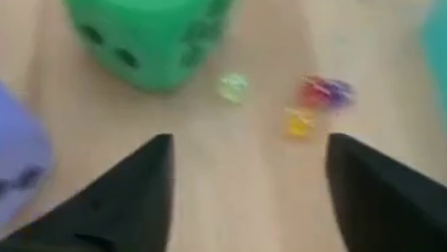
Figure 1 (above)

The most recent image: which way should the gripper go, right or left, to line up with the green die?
left
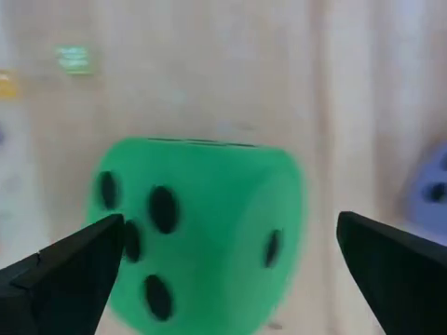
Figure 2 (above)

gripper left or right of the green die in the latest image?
right
